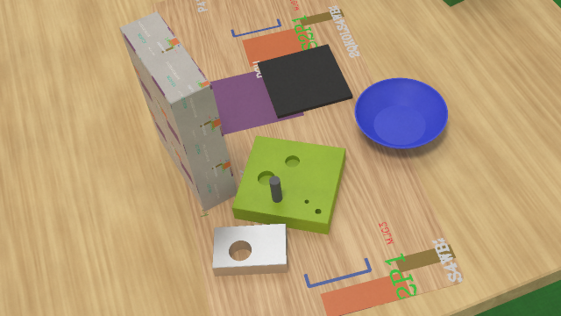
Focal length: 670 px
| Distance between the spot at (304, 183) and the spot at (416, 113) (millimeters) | 151 |
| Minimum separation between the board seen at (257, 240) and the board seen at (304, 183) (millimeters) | 5 |
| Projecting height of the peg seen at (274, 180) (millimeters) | 30 |
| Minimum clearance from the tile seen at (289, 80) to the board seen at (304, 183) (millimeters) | 41 |
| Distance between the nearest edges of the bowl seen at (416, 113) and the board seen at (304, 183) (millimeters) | 24 |
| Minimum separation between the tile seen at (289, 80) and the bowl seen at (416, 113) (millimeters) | 23 |
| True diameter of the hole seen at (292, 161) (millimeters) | 14 |
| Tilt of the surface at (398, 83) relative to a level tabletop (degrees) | 56 |
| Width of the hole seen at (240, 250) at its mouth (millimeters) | 21 |
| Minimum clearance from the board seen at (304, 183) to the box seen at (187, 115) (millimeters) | 4 |
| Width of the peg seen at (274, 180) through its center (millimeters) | 10 |
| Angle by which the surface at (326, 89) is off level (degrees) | 0 |
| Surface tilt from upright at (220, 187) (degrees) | 0 |
